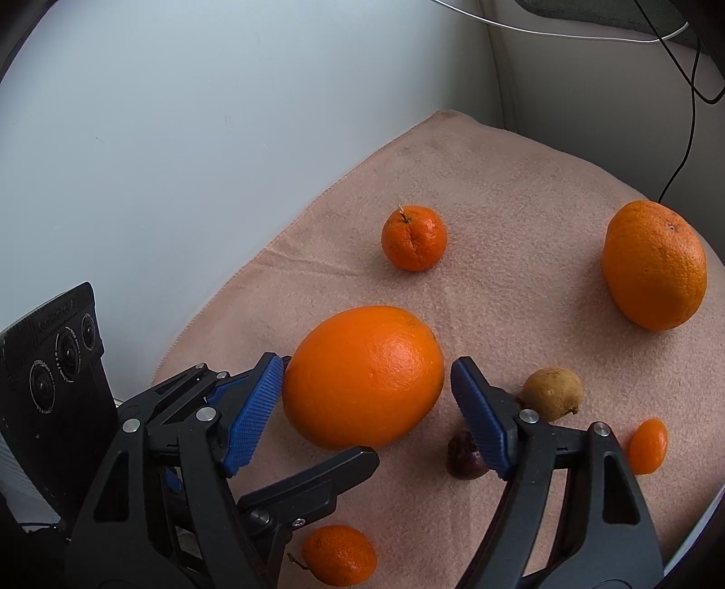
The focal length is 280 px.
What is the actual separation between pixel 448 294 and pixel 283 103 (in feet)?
0.582

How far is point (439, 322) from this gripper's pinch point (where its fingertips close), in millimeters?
49

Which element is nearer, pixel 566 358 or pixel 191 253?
pixel 566 358

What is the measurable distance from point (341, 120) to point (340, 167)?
44 millimetres

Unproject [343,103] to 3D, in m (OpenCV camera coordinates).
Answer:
(-0.017, -0.152, 0.197)

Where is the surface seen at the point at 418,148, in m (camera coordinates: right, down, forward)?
(0.050, -0.127, 0.234)

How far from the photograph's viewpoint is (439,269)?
0.169m

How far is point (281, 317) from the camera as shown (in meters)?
0.193

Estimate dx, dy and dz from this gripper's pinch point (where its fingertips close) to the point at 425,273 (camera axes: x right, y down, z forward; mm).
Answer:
(37, -44, 42)

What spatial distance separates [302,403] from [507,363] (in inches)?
3.95

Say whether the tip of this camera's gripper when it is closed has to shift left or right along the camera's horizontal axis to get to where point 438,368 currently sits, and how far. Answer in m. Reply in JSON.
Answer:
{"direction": "right", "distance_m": 0.029}

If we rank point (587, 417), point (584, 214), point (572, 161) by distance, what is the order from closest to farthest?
1. point (587, 417)
2. point (584, 214)
3. point (572, 161)

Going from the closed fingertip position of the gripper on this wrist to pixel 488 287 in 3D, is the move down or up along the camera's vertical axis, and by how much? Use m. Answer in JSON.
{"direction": "up", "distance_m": 0.036}

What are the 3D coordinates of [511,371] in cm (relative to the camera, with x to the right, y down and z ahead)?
(7.4, 4.3, 12.2)

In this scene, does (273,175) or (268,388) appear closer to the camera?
(268,388)

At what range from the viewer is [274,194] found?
210mm

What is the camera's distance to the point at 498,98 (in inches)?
11.81

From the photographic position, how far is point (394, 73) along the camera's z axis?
203 mm

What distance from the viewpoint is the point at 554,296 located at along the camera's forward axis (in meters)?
0.130

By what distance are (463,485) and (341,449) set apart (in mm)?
63

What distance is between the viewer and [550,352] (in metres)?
0.118

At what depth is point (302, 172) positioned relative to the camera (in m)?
0.214

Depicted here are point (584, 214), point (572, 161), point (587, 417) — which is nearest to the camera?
point (587, 417)

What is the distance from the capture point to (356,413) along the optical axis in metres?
0.096

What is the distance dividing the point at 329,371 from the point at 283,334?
0.093m

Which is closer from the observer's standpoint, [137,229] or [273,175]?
[137,229]

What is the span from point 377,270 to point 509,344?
0.097m
